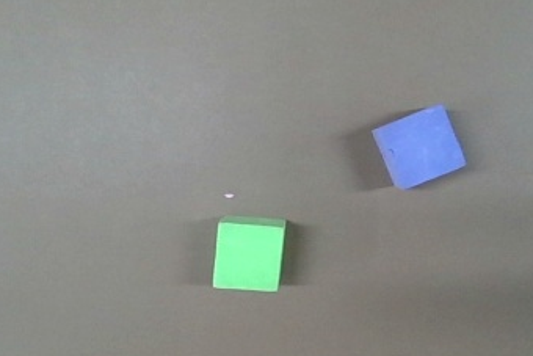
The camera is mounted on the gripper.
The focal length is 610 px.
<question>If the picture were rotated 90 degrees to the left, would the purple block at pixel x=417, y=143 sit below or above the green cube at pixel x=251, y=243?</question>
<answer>above</answer>
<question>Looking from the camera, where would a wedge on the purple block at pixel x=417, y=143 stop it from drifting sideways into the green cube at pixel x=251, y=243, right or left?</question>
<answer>left</answer>
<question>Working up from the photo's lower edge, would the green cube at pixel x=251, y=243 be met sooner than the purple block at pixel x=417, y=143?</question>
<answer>yes</answer>
